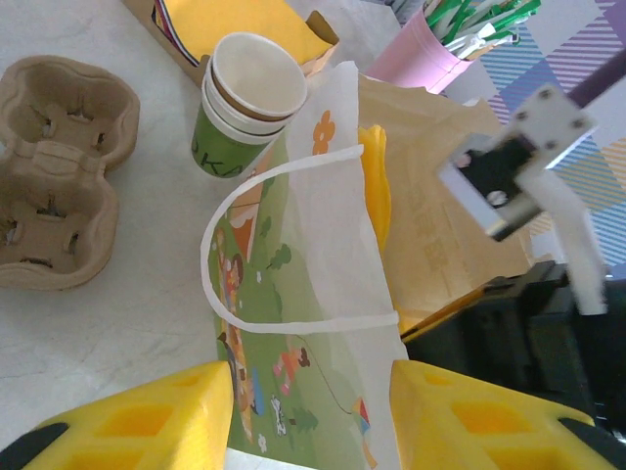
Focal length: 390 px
> Give me the depth of the brown cup carrier at pixel (54, 186).
Options: 9 cm | 17 cm | 31 cm | 5 cm
31 cm
> how far apart the brown cup carrier at pixel (54, 186) and the point at (425, 99)
Options: 30 cm | 15 cm
30 cm
> What is the true 3D distance from the point at (427, 421) to the point at (24, 375)?
Options: 66 cm | 34 cm | 9 cm | 18 cm
34 cm
